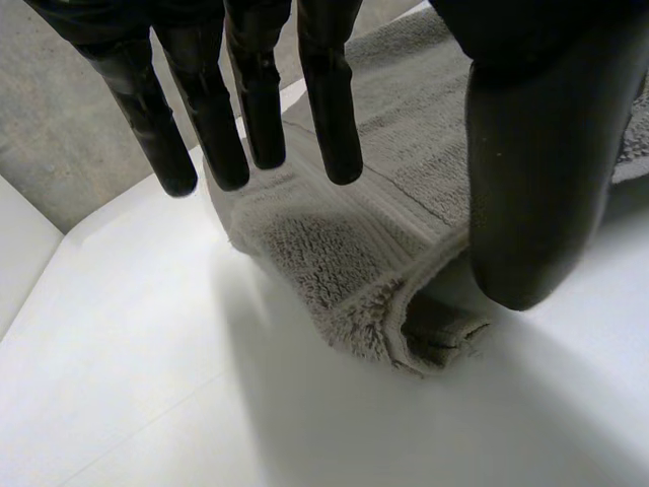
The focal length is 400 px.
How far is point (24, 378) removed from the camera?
291mm

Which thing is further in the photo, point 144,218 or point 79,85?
point 79,85

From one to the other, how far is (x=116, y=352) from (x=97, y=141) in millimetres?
459

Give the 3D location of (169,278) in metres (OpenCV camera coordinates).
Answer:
(-0.114, 0.023, 0.291)

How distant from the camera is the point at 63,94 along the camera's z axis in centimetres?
55.7

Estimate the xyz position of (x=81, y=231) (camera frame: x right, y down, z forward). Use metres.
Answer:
(-0.333, -0.021, 0.540)

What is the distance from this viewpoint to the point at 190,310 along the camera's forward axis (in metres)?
0.249

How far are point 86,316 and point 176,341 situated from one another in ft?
0.446

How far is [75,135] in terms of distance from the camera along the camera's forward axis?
0.581m

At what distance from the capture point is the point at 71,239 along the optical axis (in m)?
0.541

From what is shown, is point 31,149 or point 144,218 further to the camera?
point 31,149

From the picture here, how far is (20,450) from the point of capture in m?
0.225

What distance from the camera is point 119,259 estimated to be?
38.4 cm

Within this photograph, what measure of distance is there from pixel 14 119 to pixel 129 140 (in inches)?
5.69

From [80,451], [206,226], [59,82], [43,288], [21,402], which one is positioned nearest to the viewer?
[80,451]

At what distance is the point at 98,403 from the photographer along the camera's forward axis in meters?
0.223

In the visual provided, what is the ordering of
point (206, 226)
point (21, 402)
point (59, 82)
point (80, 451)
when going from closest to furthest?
point (80, 451), point (21, 402), point (206, 226), point (59, 82)

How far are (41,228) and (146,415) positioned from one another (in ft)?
1.613

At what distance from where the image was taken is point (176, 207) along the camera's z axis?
0.422 metres

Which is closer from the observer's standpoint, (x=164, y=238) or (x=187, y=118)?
(x=164, y=238)

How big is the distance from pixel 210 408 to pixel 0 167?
59.5cm

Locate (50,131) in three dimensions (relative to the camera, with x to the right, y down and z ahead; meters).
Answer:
(-0.397, -0.167, 0.569)

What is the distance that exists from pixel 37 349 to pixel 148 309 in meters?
0.126
